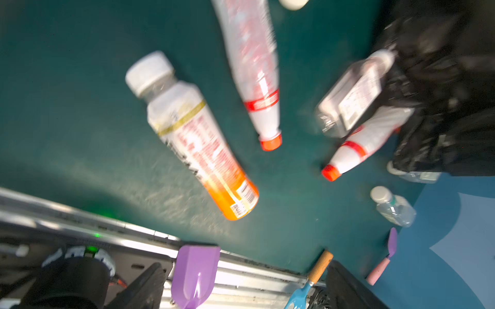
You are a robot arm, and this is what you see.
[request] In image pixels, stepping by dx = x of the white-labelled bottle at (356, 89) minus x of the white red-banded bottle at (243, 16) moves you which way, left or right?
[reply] Right
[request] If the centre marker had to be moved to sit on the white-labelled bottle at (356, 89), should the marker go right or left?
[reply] Right
